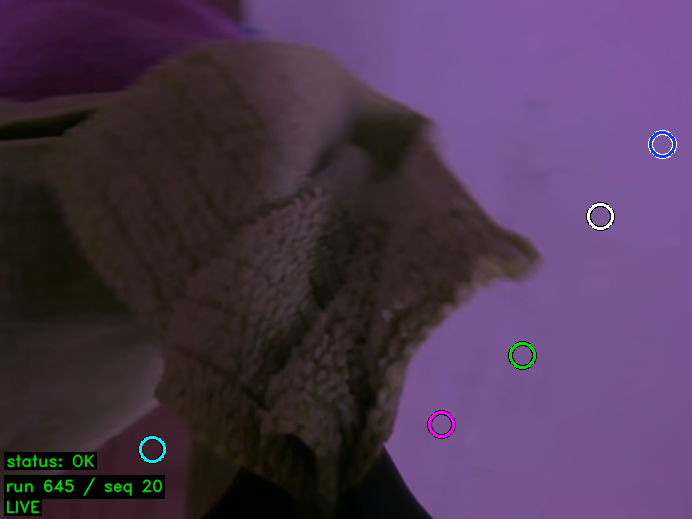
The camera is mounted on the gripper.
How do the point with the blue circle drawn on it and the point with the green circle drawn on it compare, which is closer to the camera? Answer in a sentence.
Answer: That would be the point with the blue circle drawn on it.
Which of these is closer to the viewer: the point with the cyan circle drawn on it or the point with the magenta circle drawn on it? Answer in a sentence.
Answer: The point with the cyan circle drawn on it is in front.
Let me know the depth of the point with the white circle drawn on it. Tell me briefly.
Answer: Roughly 25.9 cm from the viewpoint.
